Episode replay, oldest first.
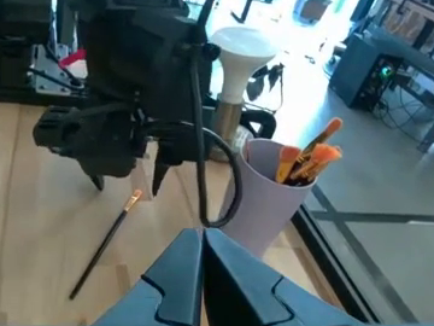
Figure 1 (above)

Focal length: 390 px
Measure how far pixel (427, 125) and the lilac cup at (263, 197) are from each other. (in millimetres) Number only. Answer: 3482
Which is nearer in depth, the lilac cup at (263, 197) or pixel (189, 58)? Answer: pixel (189, 58)
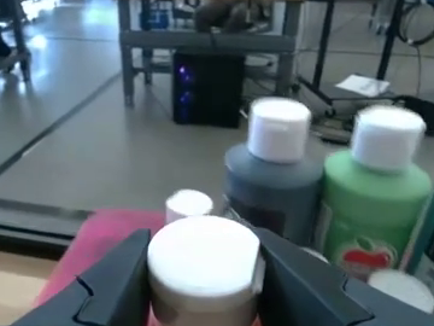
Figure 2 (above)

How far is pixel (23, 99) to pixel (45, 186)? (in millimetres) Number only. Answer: 1448
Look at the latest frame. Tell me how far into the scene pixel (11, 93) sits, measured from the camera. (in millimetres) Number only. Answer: 3166
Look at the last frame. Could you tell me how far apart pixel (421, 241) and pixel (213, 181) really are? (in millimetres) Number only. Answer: 1900
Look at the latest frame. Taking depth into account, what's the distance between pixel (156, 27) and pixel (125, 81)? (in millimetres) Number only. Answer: 490
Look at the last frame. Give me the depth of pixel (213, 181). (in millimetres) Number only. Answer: 2093
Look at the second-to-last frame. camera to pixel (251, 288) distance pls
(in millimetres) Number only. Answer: 70
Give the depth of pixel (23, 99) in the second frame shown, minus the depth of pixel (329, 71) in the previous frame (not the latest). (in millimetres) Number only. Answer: -1068
